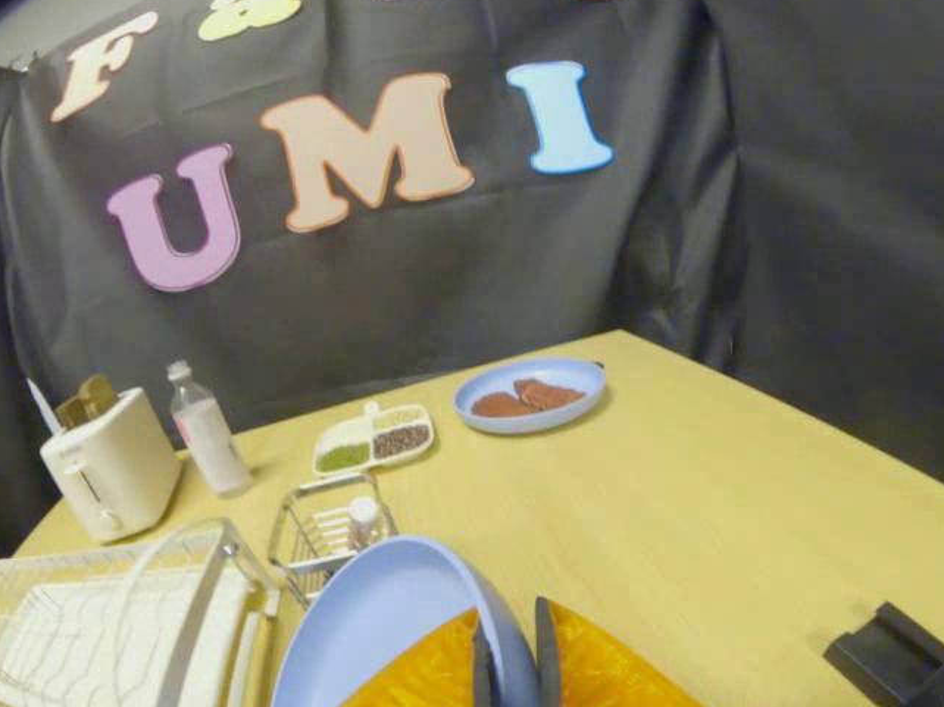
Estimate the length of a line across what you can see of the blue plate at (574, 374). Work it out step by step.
Actual size ≈ 19.8 cm
Opposite edges: (457, 410), (605, 381)
Apparent size = √((605 − 457)² + (410 − 381)²) = 151 px
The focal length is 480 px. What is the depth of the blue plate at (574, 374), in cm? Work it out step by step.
Distance from the camera = focal length × actual size / apparent size = 480 × 19.8 / 151 = 62.9 cm
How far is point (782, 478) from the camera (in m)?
0.397
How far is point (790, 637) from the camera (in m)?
0.246
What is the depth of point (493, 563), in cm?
36.4
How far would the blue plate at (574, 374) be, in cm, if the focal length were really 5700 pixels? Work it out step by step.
Distance from the camera = focal length × actual size / apparent size = 5700 × 19.8 / 151 = 747.4 cm
